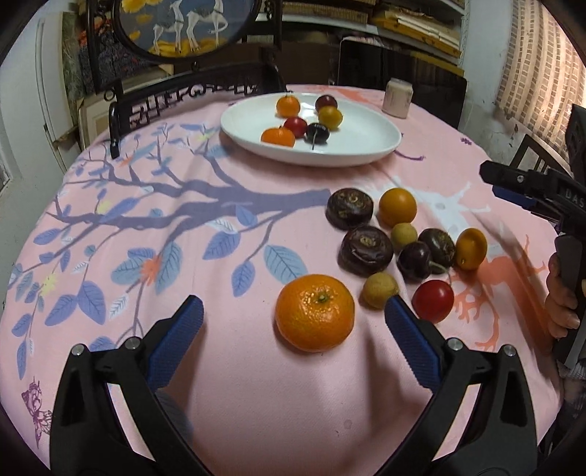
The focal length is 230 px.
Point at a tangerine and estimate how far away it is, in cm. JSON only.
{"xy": [314, 312], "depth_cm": 10.8}
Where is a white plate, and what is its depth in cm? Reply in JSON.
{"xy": [256, 121], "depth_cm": 32.6}
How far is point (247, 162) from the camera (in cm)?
25.0
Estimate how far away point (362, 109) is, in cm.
34.9
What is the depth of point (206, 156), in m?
0.25
